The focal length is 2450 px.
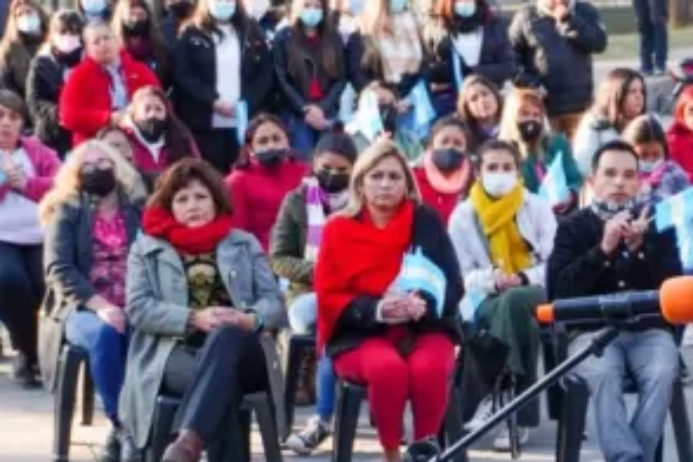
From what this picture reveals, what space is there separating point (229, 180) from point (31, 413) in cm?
142

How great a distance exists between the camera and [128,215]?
10.7m

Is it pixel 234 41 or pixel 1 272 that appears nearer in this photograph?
pixel 1 272

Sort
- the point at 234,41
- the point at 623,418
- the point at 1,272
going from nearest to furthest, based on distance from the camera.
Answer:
the point at 623,418 → the point at 1,272 → the point at 234,41

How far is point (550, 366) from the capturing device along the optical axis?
1021 centimetres

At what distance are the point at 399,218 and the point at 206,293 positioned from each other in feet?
2.67

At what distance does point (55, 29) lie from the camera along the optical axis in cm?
1471

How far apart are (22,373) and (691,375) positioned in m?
3.26

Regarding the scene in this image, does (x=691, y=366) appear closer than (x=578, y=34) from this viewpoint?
Yes

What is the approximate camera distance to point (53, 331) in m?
10.4

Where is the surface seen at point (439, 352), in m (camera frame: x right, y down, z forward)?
(0.36, 0.47, 9.43)

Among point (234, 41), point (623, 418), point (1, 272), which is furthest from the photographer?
point (234, 41)

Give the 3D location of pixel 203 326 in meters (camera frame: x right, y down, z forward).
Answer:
(-0.53, 0.36, 9.20)

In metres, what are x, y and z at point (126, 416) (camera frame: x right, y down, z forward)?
(-0.85, 0.71, 9.46)

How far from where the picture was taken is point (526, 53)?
16.5 meters

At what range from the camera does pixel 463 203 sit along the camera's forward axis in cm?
1059

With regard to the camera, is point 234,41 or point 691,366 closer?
point 691,366

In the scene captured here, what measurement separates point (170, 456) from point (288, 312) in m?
1.71

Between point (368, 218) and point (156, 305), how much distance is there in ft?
3.02

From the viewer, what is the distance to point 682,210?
967cm

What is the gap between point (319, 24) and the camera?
15.5m

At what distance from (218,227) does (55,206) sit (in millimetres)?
1235

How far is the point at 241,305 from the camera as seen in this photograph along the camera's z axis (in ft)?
31.2
